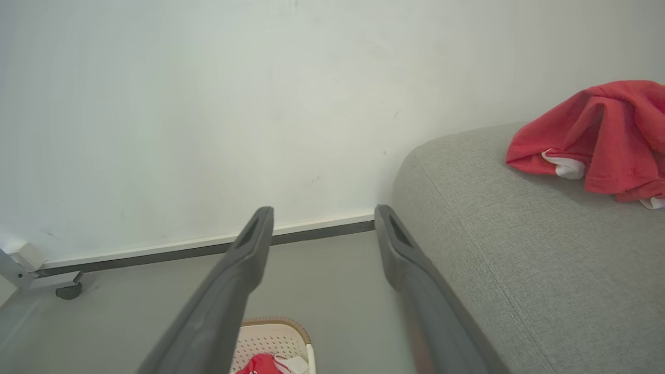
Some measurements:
Measured from the camera, the closer of the spot at (209, 217) and the spot at (578, 241) is the spot at (578, 241).
Straight-line distance, the spot at (540, 317) to the spot at (173, 218): 79.2 cm.
From the look of it, the spot at (173, 218) is 70.6 cm from the camera.
